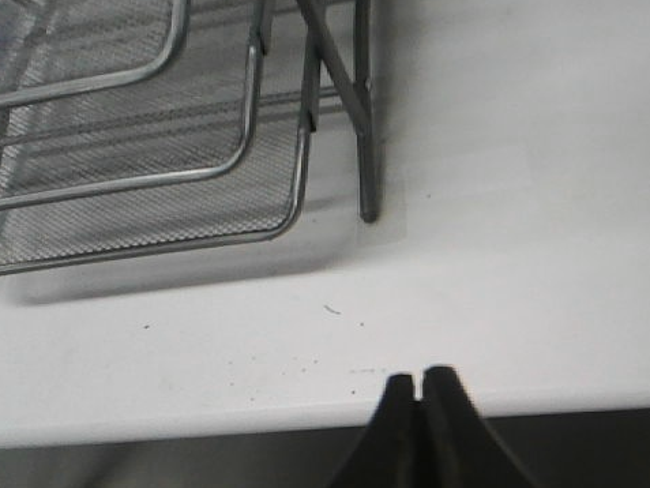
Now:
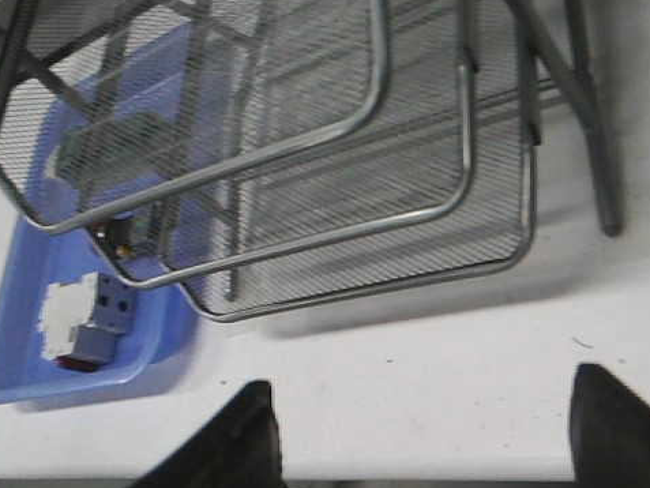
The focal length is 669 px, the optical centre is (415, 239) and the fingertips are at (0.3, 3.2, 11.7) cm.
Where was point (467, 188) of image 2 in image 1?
[243, 153]
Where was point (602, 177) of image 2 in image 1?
[366, 173]
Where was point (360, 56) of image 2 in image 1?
[158, 25]
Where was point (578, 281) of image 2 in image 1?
[336, 258]
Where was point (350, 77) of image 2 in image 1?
[146, 40]
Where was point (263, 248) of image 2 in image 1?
[25, 194]
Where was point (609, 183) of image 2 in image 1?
[371, 178]
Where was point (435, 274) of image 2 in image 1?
[204, 239]
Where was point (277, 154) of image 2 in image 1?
[59, 94]
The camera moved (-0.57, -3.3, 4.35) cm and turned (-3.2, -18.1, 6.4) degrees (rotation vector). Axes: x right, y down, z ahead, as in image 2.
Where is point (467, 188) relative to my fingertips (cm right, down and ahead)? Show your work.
Same point in image 1: (243, 153)
Lens distortion: small
With the camera's turn undone = (243, 153) rotated by (3.2, 18.1, -6.4) degrees = (447, 125)
Shift in y = 125 - 188 = -63 px
Pixels from centre = 125 - 239 = -114 px
Depth = (focal length * move down - pixels from centre * move ahead) / shift = (669 * (-3.3) - (-114) * 4.35) / (-63) = (-2207.7 - (-495.9)) / (-63) = -1711.8 / (-63) = 27.2 cm
Right of the camera = (x - centre x) * depth / focal length = (467 - 415) * 27.2 / 669 = 2.1 cm
Down from the camera = (y - centre y) * depth / focal length = (188 - 239) * 27.2 / 669 = -2.1 cm
Offset = (right, down, depth) - fingertips = (2.1, -2.1, 27.2) - (0.3, 3.2, 11.7) = (1.8, -5.3, 15.5) cm
If I closed now, would that point be between the fingertips? no
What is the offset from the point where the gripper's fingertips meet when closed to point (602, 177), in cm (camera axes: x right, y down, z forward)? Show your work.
Same point in image 1: (366, 173)
Lens distortion: small
With the camera's turn undone = (366, 173) rotated by (3.2, 18.1, -6.4) degrees = (571, 127)
Shift in y = 127 - 177 = -50 px
Pixels from centre = 127 - 239 = -112 px
Depth = (focal length * move down - pixels from centre * move ahead) / shift = (669 * (-3.3) - (-112) * 4.35) / (-50) = (-2207.7 - (-487.2)) / (-50) = -1720.5 / (-50) = 34.4 cm
Right of the camera = (x - centre x) * depth / focal length = (602 - 415) * 34.4 / 669 = 9.6 cm
Down from the camera = (y - centre y) * depth / focal length = (177 - 239) * 34.4 / 669 = -3.2 cm
Offset = (right, down, depth) - fingertips = (9.6, -3.2, 34.4) - (0.3, 3.2, 11.7) = (9.3, -6.4, 22.7) cm
If I closed now, would that point be between the fingertips? no
